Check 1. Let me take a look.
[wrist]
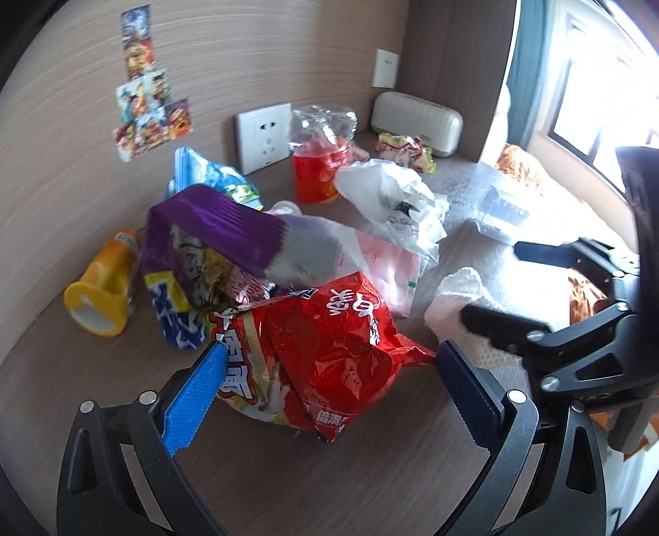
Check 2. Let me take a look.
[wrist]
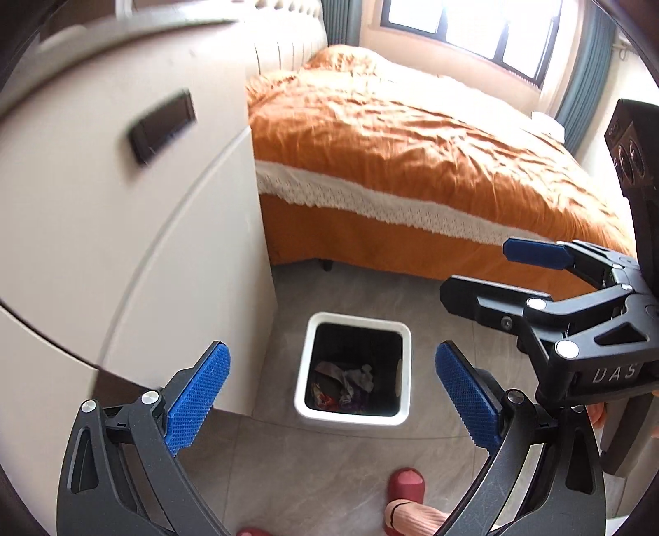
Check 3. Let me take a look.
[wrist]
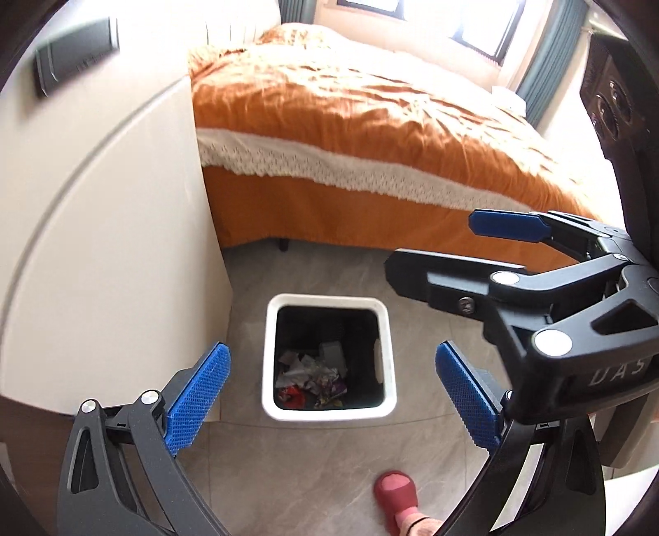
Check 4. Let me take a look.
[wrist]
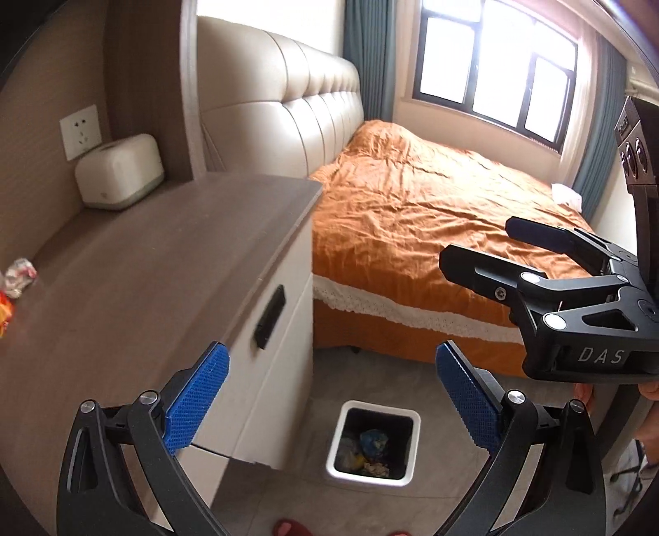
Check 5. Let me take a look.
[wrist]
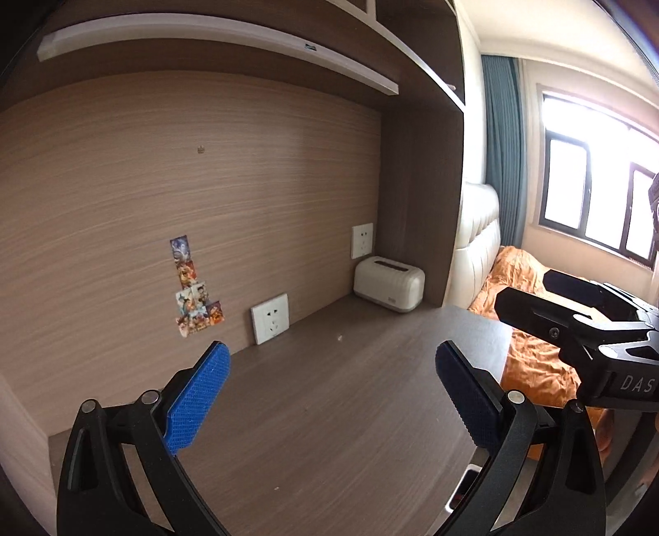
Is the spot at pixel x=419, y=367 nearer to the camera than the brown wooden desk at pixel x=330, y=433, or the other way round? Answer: the brown wooden desk at pixel x=330, y=433
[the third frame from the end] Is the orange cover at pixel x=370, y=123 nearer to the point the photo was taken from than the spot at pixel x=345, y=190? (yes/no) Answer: yes
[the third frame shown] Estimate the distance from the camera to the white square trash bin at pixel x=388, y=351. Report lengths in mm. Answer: 407 millimetres
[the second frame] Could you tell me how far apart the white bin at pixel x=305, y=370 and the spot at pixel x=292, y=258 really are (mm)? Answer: 406 millimetres
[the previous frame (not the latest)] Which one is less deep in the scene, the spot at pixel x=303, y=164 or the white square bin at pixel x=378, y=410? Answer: the white square bin at pixel x=378, y=410
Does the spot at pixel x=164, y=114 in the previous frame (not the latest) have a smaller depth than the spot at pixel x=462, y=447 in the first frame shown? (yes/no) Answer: no
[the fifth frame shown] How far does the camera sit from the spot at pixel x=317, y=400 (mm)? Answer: 363 millimetres
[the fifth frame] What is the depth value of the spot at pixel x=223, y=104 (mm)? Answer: 295 millimetres
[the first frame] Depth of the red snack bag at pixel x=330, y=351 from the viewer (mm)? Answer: 102 millimetres
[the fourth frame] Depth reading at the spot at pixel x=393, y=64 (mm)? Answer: 1509 millimetres
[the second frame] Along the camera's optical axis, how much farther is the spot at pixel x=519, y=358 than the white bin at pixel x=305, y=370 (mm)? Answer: 336 millimetres
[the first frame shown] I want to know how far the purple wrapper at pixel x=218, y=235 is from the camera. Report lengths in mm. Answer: 92 millimetres
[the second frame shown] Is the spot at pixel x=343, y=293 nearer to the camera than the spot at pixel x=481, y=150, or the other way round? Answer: the spot at pixel x=481, y=150
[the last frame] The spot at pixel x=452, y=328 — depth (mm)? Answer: 542 millimetres
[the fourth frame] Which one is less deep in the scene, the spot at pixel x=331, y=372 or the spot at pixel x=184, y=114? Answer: the spot at pixel x=184, y=114
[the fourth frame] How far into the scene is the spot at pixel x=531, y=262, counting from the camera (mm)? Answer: 699 millimetres
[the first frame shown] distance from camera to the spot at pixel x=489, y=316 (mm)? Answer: 111 millimetres
